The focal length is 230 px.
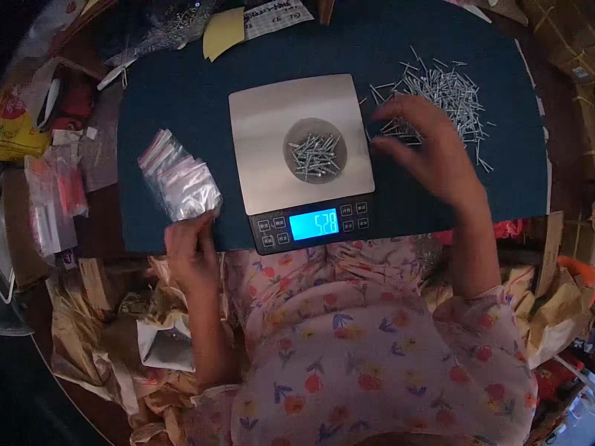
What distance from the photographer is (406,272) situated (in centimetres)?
35.7

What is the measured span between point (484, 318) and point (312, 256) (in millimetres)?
306

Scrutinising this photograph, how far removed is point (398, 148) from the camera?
203 millimetres

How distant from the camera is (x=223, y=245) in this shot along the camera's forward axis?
322mm

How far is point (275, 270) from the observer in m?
0.380

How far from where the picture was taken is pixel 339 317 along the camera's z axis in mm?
288

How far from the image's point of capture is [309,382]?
0.207 m

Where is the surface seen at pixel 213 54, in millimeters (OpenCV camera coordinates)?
(-136, -254, 260)

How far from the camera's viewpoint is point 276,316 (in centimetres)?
34.3

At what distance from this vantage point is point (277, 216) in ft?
0.942

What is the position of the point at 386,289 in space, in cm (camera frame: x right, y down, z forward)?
(14.1, 10.8, 33.8)

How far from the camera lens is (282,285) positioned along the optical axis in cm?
37.6

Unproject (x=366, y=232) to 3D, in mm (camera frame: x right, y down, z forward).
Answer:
(91, 13, 296)
